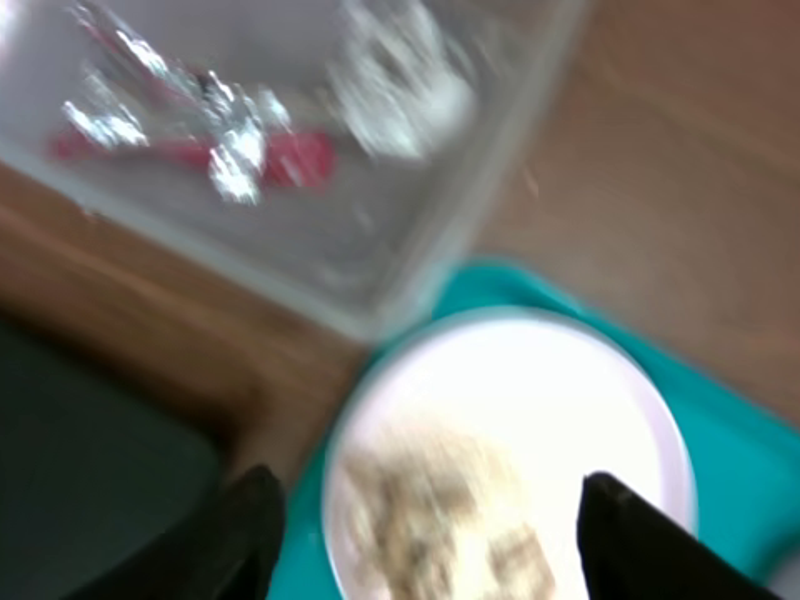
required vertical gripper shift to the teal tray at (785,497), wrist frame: 0.163 m down
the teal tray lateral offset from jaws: 0.202 m right
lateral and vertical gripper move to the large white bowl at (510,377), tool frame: 0.041 m right and 0.090 m down
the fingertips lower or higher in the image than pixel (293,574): higher
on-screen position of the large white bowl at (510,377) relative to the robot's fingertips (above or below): above
